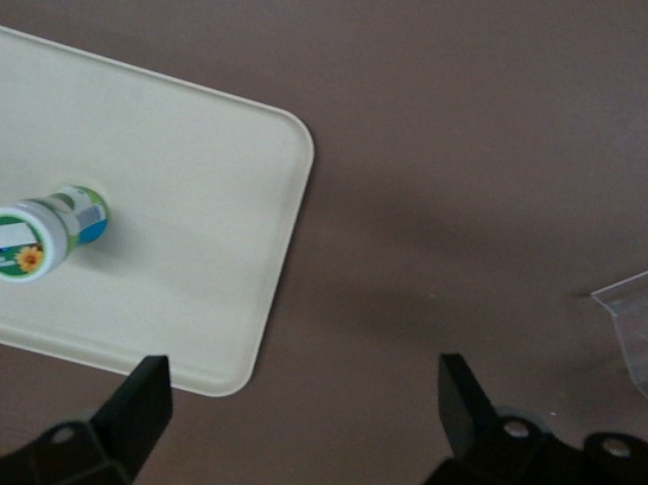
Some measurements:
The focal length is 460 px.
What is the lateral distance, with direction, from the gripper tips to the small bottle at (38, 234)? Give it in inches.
left by 7.6 inches
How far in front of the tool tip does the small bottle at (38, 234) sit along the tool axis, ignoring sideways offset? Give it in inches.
~6.1 inches
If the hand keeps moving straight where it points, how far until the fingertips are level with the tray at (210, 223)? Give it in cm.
~23.8 centimetres
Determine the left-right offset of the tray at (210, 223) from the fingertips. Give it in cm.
left by 9.8 centimetres
